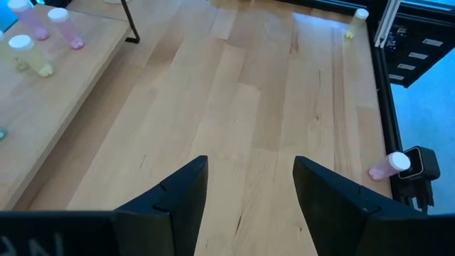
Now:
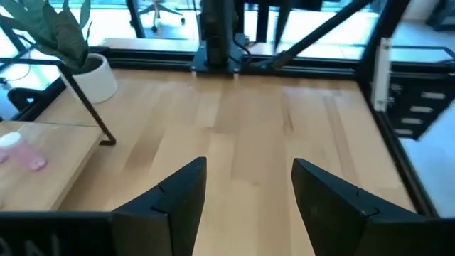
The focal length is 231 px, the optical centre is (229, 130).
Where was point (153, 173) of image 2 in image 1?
[173, 70]
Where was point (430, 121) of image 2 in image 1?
[424, 71]
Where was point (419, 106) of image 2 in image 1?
[418, 53]
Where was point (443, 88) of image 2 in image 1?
[444, 36]
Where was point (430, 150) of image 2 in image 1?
[419, 110]
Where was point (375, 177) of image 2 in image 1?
[358, 98]
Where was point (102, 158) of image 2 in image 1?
[127, 52]
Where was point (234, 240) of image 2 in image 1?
[236, 125]
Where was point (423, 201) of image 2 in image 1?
[389, 119]
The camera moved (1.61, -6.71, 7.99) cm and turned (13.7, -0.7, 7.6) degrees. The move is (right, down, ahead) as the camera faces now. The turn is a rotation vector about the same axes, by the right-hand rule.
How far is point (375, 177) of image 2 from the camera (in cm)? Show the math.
Same point in image 1: (358, 98)
Lens distortion: small
With the camera's turn undone = (358, 98) rotated by (-13.7, 0.7, -7.6) degrees = (358, 136)
Disparity in y = 136 − 177 = -41 px
Pixels from centre = 136 − 130 = 6 px
Depth = (focal length × move down − pixels from centre × move ahead) ÷ disparity = (231 × (-6.71) − 6 × 7.99) ÷ (-41) = (-1550.01 − 47.94) ÷ (-41) = -1597.95 ÷ (-41) = 39.0 cm
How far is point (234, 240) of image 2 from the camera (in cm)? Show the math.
Same point in image 1: (236, 125)
Lens distortion: small
With the camera's turn undone = (236, 125) rotated by (-13.7, 0.7, -7.6) degrees = (242, 180)
Disparity in y = 180 − 240 = -60 px
Pixels from centre = 180 − 130 = 50 px
Depth = (focal length × move down − pixels from centre × move ahead) ÷ disparity = (231 × (-6.71) − 50 × 7.99) ÷ (-60) = (-1550.01 − 399.5) ÷ (-60) = -1949.51 ÷ (-60) = 32.5 cm
